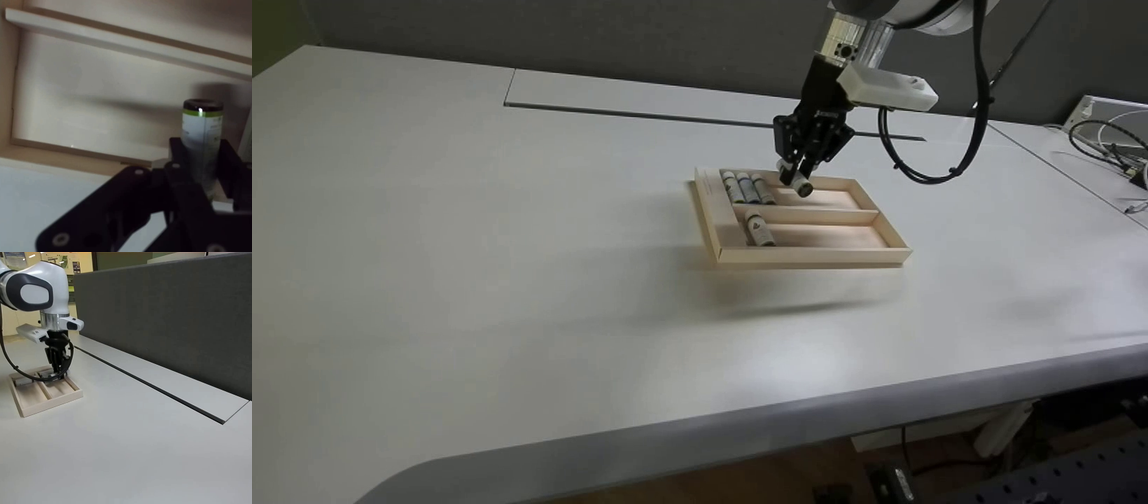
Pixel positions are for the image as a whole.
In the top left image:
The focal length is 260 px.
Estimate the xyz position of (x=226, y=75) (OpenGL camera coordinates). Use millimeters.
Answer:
(73, 36, -180)

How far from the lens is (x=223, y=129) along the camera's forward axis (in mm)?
192

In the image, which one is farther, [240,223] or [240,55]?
[240,55]

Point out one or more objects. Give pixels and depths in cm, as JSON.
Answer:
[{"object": "bottle", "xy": [202, 127], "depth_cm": 14.6}]

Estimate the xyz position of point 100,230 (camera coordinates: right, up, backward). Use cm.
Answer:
(-0.8, -3.5, -8.7)

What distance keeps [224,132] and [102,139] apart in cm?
9.4

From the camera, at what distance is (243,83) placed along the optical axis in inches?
7.12

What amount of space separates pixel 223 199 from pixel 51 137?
0.443ft

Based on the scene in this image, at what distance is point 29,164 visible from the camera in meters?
0.186

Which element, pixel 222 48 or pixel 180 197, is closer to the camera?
pixel 180 197

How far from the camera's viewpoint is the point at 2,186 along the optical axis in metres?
0.214

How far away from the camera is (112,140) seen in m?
0.200

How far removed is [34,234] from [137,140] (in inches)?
4.72

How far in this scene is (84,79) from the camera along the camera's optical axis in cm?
18.7

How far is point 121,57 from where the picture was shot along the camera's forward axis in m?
0.182

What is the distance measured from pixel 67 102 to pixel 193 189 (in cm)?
12.4

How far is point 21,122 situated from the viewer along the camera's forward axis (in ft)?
0.646
